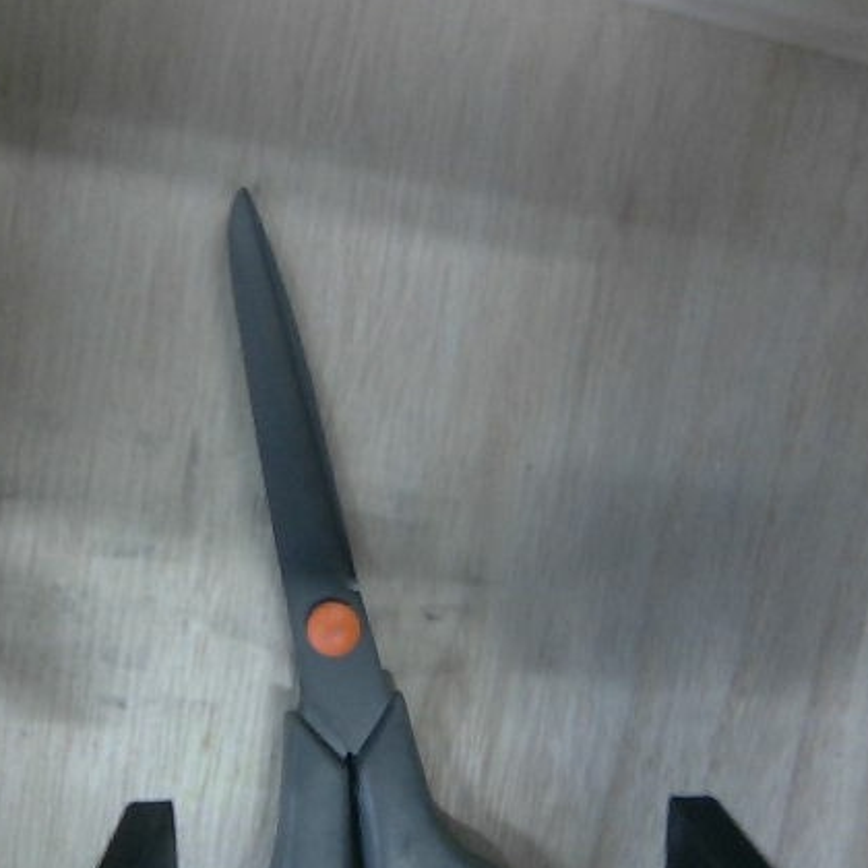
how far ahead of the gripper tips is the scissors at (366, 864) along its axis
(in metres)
0.017 metres
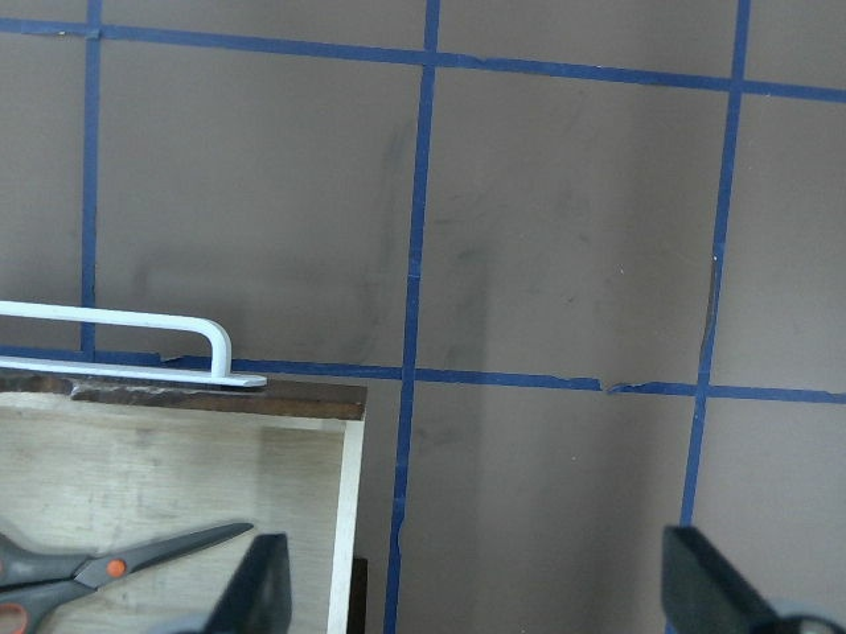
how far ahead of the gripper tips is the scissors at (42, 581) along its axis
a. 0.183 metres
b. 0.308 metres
a. 0.183 metres
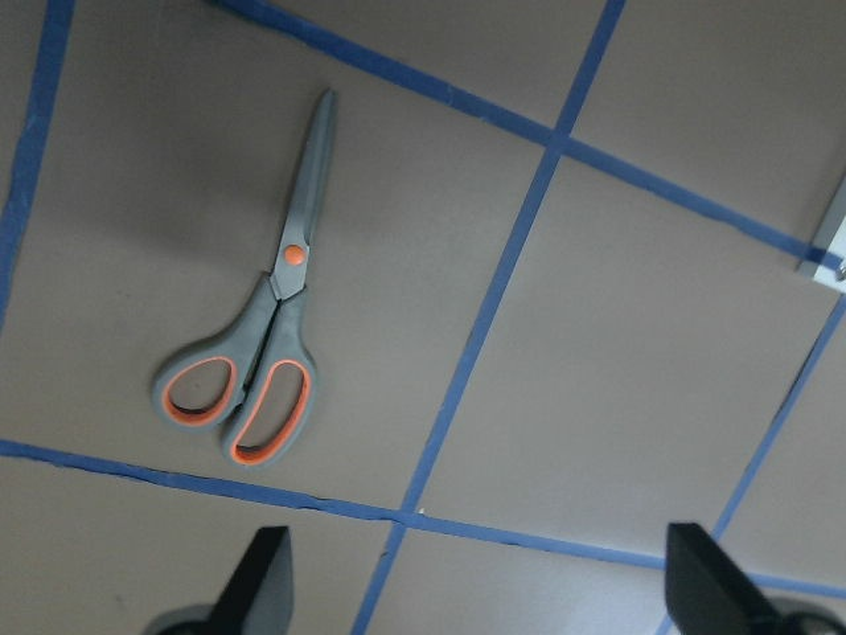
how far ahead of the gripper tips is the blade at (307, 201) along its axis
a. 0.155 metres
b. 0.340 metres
a. 0.155 metres
